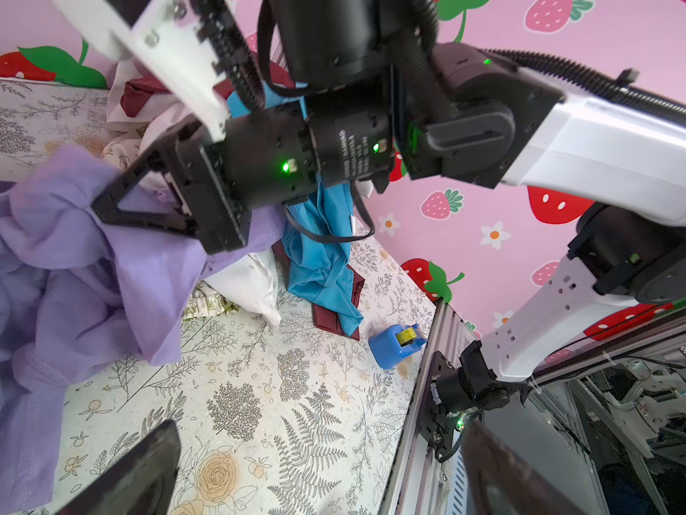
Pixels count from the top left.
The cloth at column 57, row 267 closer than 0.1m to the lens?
no
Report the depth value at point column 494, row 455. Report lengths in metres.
0.078
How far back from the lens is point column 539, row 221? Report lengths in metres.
0.644
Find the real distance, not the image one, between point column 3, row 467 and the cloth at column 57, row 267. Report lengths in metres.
0.143
